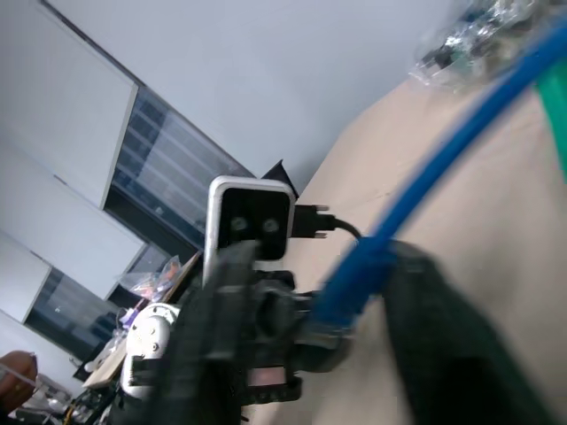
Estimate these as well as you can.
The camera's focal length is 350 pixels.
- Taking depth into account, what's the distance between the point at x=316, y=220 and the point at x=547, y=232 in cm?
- 13.8 centimetres
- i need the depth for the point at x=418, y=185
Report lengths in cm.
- 8.7 centimetres
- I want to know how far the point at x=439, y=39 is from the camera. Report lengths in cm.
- 41.5 centimetres
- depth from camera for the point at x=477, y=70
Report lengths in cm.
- 41.0 centimetres
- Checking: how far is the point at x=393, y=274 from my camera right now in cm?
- 7.8 centimetres
